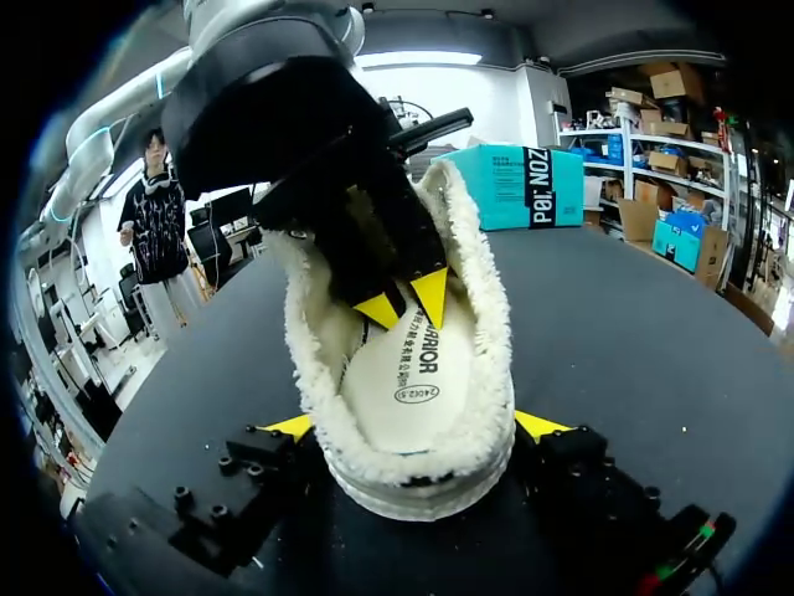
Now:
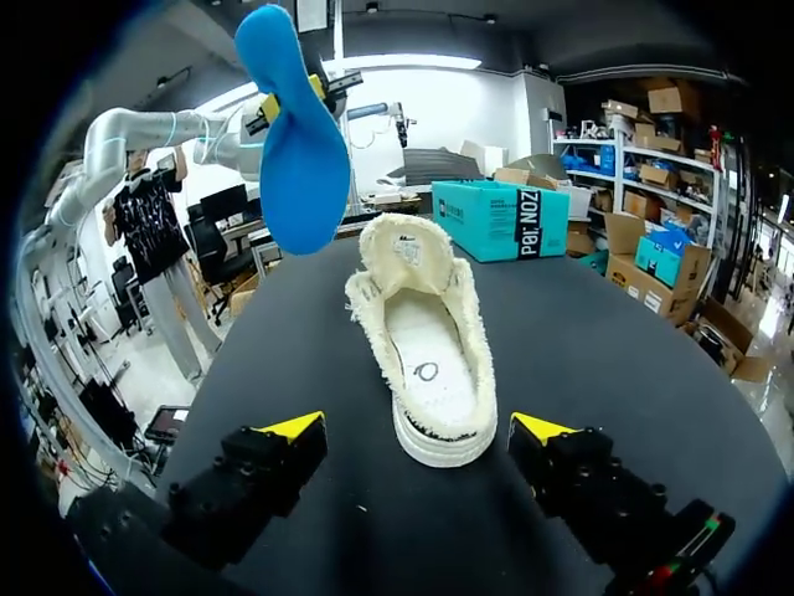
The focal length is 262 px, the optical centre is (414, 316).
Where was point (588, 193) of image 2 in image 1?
[599, 180]
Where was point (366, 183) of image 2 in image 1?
hidden
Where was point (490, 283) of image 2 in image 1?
[501, 249]
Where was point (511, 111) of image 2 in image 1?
[515, 105]
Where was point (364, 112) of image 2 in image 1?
hidden
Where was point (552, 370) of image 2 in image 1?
[596, 343]
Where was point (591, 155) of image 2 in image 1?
[598, 146]
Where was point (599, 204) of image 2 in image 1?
[610, 195]
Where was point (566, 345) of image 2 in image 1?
[607, 312]
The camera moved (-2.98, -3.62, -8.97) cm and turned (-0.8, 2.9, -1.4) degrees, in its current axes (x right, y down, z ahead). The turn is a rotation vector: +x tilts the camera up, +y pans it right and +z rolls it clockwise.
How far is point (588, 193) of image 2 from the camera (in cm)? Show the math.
Match in image 1: (599, 180)
Lens distortion: too large to triangulate
Depth ~ 155.9 cm
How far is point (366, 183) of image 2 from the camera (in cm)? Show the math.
Match in image 1: hidden, so can't triangulate
Depth ~ 291.0 cm
